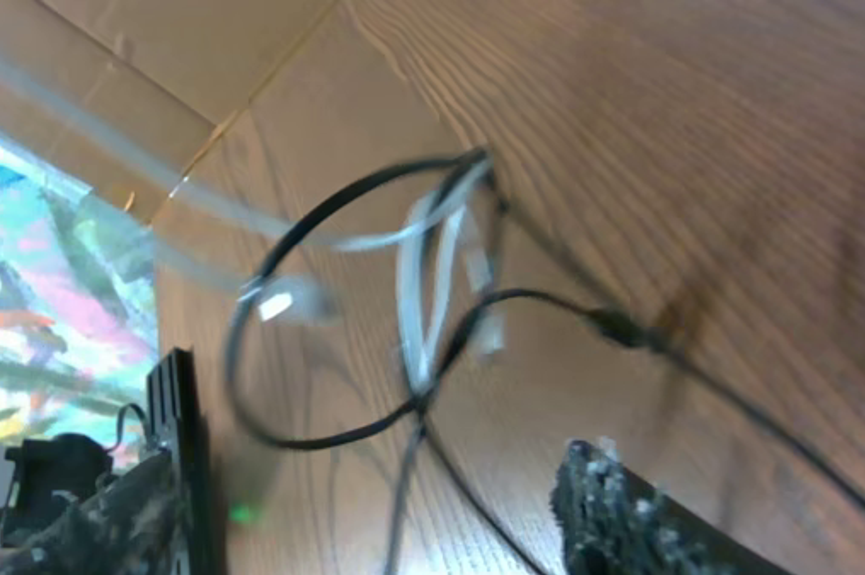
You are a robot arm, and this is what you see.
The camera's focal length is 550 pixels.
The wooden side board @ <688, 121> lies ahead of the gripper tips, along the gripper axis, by 0.292 m.
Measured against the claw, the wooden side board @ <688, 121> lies right.
